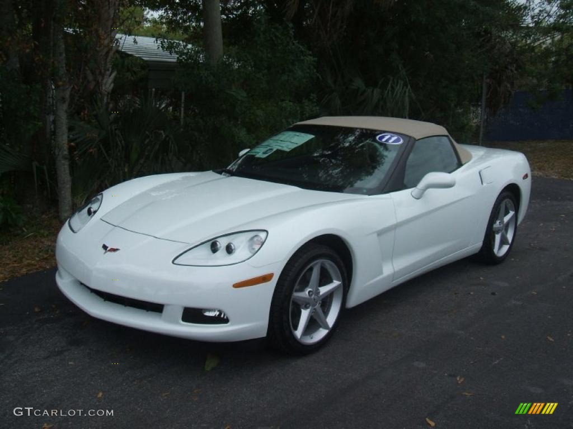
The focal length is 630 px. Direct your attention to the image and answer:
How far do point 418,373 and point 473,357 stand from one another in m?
0.45

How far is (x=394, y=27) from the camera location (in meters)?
11.3

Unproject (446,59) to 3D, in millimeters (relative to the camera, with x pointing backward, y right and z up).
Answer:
(-11852, 3017, 2923)

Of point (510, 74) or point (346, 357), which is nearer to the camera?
point (346, 357)

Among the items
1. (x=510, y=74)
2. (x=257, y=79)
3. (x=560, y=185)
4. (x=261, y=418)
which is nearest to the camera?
(x=261, y=418)

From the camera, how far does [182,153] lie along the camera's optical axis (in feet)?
25.1

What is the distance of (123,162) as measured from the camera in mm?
7273

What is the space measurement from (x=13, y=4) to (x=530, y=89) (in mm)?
13940

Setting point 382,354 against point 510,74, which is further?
point 510,74

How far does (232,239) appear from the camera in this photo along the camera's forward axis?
3.62 meters

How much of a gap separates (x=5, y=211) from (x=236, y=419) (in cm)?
437

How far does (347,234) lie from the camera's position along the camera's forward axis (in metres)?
4.00

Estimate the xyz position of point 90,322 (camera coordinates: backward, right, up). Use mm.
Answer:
(-4309, -1342, -737)

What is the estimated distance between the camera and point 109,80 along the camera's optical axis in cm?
754

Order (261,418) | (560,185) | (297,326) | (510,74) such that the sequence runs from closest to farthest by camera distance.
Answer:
(261,418) → (297,326) → (560,185) → (510,74)

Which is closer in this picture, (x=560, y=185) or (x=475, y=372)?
(x=475, y=372)

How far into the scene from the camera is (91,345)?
3.97 metres

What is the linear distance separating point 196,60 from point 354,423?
222 inches

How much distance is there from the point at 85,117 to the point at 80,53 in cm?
78

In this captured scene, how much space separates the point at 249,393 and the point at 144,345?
0.89 m

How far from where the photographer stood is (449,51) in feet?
38.4

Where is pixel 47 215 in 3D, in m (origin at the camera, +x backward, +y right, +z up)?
(-7.04, -2.67, -0.02)

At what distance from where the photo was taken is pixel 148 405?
328 cm
